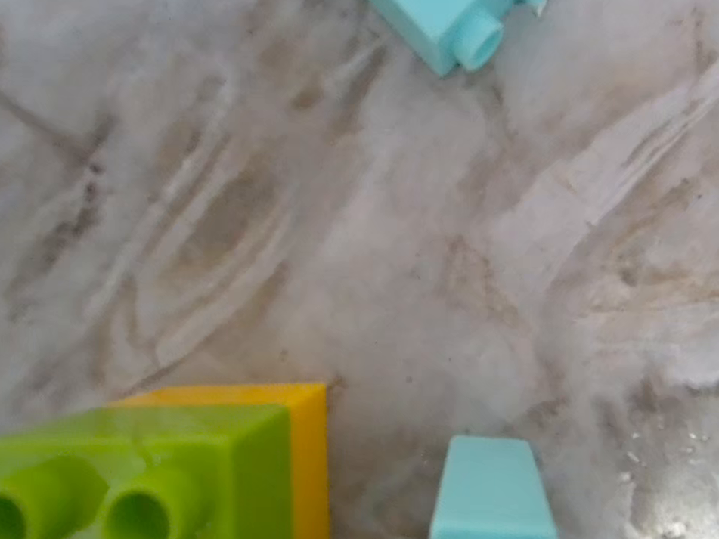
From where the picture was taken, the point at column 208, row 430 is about 7.2 cm away.
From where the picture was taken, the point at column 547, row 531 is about 5.8 cm away.
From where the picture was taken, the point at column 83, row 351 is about 11.5 cm away.
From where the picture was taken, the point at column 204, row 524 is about 6.6 cm away.
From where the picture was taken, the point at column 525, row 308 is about 9.4 cm away.
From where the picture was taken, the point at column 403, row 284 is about 10.0 cm away.
